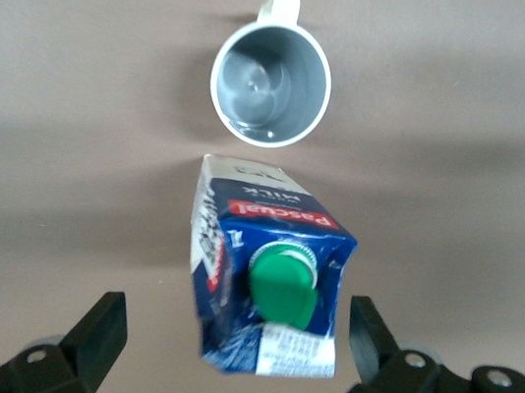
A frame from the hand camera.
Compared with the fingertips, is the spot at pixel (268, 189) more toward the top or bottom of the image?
Top.
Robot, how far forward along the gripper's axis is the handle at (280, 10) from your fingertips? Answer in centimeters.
10.5 centimeters.
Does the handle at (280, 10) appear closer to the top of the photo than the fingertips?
Yes.
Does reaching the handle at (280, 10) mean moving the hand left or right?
Right.
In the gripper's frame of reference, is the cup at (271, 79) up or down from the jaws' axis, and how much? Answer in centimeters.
Up by 13.0 centimeters.
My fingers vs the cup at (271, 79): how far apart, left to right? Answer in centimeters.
Right by 1.8 centimeters.
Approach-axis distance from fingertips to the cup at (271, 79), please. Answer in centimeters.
19.1 centimeters.
